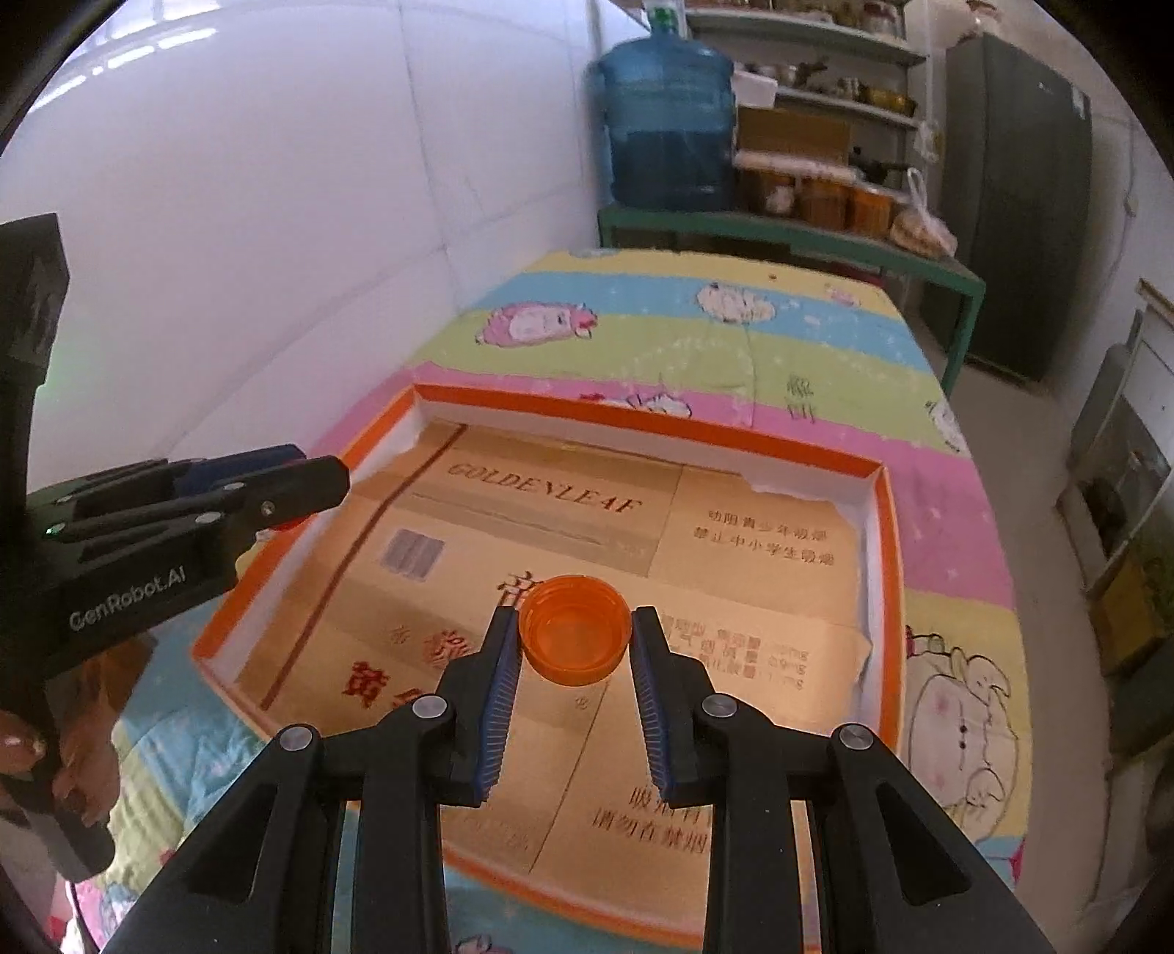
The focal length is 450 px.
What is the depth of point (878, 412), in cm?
28.4
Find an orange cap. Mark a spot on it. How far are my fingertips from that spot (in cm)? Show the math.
Where the fingertips would meet: pixel (583, 626), depth ≈ 12.9 cm
Orange cap: pixel (574, 637), depth ≈ 11.7 cm
Ahead = object depth - fingertip depth = 11.7 - 12.9 = -1.2 cm
Right of the fingertips ≈ -0.2 cm
Down from the fingertips ≈ 0.0 cm
Distance = sqrt(ahead^2 + right^2 + down^2) = sqrt((-1.2)^2 + (-0.2)^2 + 0.0^2) = 1.2 cm
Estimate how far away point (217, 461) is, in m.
0.133
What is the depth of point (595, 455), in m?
0.268
